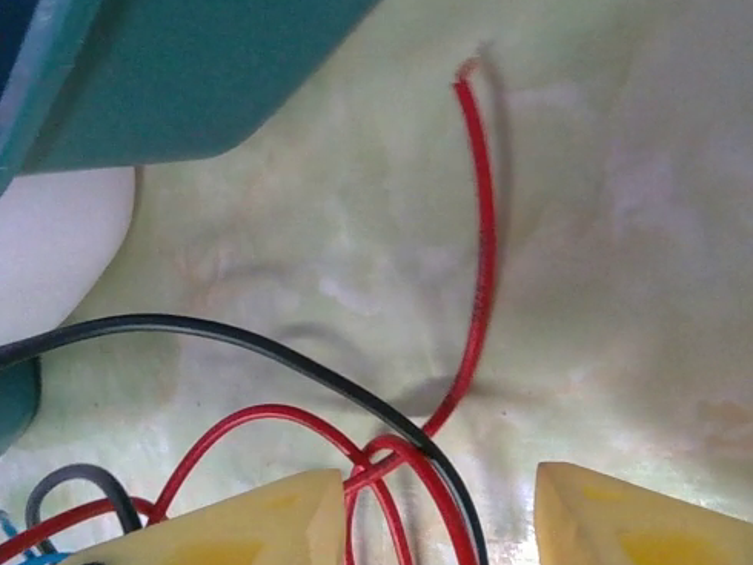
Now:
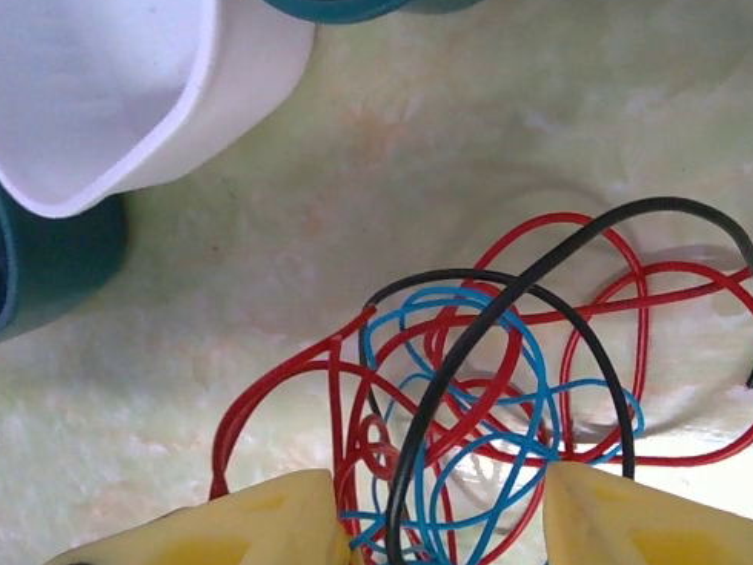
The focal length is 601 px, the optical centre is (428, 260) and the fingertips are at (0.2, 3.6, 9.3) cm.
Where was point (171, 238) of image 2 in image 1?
[67, 389]
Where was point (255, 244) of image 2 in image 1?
[123, 406]
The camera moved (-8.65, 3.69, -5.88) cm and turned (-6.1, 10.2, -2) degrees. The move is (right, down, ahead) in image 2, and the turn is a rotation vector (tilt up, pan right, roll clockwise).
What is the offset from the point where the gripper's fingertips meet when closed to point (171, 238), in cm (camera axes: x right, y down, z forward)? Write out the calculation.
Same point in image 1: (67, 389)
Lens distortion: small
Without the rotation = (67, 389) rotated by (6.1, -10.2, 2) degrees = (-93, 320)
Disparity in x = -93 − 171 = -264 px
Pixels from centre = -93 − 428 = -521 px
Depth = (focal length × move right − pixels from centre × move ahead) / disparity = (601 × (-8.65) − (-521) × (-5.88)) / (-264) = (-5198.65 − 3063.48) / (-264) = -8262.13 / (-264) = 31.3 cm
Right of the camera = (x − centre x) × depth / focal length = (171 − 428) × 31.3 / 601 = -13.4 cm
Down from the camera = (y − centre y) × depth / focal length = (238 − 260) × 31.3 / 601 = -1.1 cm
From the fingertips = (right, down, depth) − fingertips = (-13.4, -1.1, 31.3) − (0.2, 3.6, 9.3) = (-13.6, -4.7, 22.0) cm
Between the fingers? no
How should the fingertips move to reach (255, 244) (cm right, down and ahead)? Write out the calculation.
Same point in image 1: (123, 406)
Lens distortion: small
Without the rotation = (123, 406) rotated by (6.1, -10.2, 2) degrees = (-23, 339)
Disparity in x = -23 − 255 = -278 px
Pixels from centre = -23 − 428 = -451 px
Depth = (focal length × move right − pixels from centre × move ahead) / disparity = (601 × (-8.65) − (-451) × (-5.88)) / (-278) = (-5198.65 − 2651.88) / (-278) = -7850.53 / (-278) = 28.2 cm
Right of the camera = (x − centre x) × depth / focal length = (255 − 428) × 28.2 / 601 = -8.1 cm
Down from the camera = (y − centre y) × depth / focal length = (244 − 260) × 28.2 / 601 = -0.8 cm
From the fingertips = (right, down, depth) − fingertips = (-8.1, -0.8, 28.2) − (0.2, 3.6, 9.3) = (-8.3, -4.4, 18.9) cm
Between the fingers? no
